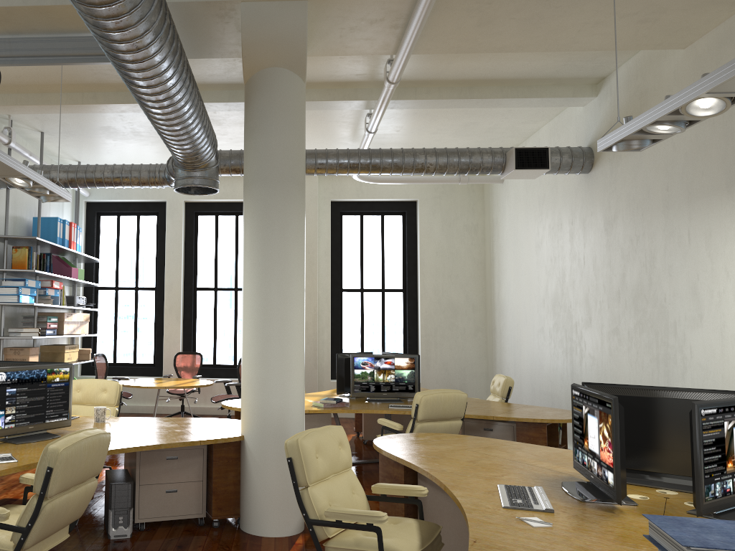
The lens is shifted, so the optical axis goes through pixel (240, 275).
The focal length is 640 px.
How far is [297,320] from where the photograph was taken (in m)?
5.09

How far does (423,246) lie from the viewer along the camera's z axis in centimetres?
1154

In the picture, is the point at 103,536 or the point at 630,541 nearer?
the point at 630,541

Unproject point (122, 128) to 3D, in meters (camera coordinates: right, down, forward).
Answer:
(-1.70, -2.12, 9.17)

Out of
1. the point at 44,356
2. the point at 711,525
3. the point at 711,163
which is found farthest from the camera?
the point at 44,356

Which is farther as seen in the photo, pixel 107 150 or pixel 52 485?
pixel 107 150

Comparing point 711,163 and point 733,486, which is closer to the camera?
point 733,486

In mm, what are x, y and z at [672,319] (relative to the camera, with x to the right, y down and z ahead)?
(3991, 407, 5873)

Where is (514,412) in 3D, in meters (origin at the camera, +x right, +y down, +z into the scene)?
(2.89, 1.44, 6.71)

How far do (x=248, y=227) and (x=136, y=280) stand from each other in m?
7.31

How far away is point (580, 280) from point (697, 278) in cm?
221

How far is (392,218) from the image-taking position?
19.7 meters

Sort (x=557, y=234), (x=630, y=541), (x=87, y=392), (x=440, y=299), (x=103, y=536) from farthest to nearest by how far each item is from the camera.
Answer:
(x=440, y=299) > (x=557, y=234) > (x=87, y=392) > (x=103, y=536) > (x=630, y=541)

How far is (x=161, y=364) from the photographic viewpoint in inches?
468

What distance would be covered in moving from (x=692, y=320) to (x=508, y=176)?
8.50 ft

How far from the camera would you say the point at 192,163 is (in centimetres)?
676

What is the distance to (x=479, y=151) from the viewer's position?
752 cm

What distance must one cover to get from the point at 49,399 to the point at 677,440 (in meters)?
4.18

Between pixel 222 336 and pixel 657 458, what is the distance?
15.1 m

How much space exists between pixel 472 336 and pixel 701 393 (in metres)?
7.98

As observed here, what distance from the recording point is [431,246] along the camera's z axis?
1153cm

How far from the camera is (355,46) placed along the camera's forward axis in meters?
5.74

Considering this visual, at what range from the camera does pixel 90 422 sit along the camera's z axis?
565 cm
